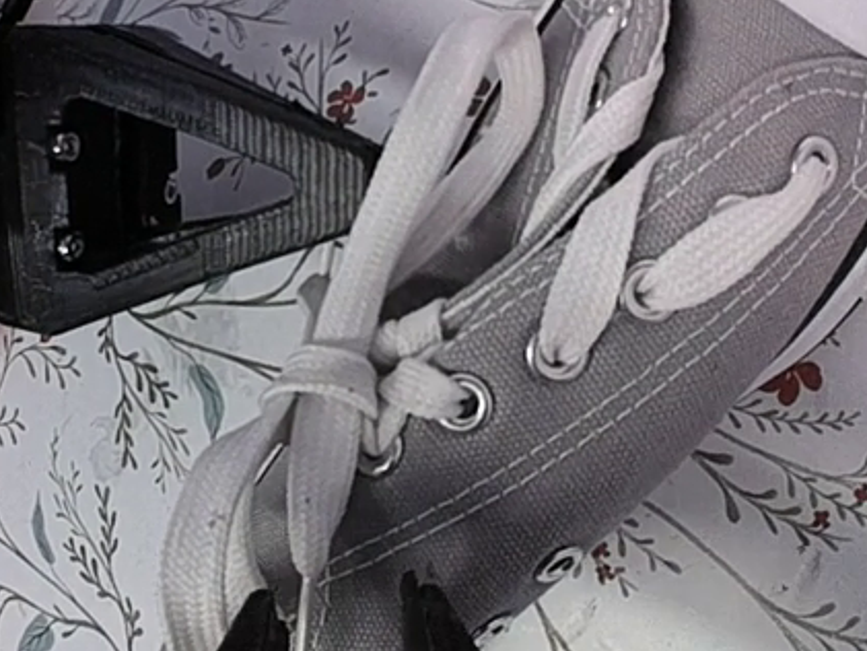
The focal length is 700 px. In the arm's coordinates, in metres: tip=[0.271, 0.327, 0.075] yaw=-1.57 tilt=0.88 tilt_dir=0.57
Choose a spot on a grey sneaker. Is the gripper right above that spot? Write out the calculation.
Grey sneaker: pixel (709, 157)
Going straight down, the gripper lands at: (373, 604)
Offset right in the picture ≈ 0.056 m
Offset up in the picture ≈ 0.061 m
Picture right, in the arm's axes = (cos(yaw), sin(yaw)) = (cos(-1.57), sin(-1.57)) = (0.001, -1.000)
Picture up, in the arm's axes = (-sin(yaw), cos(yaw)) = (1.000, 0.001)
Move = offset right × picture right + offset up × picture up = 0.056 × (0.001, -1.000) + 0.061 × (1.000, 0.001) = (0.061, -0.056) m
Target = tip + move = (0.271, 0.327) + (0.061, -0.056) = (0.332, 0.271) m
Length of the move = √(0.061² + (-0.056)²) = 0.083 m
Lined up (within 0.02 m)? 0.083 ≥ 0.02, so no
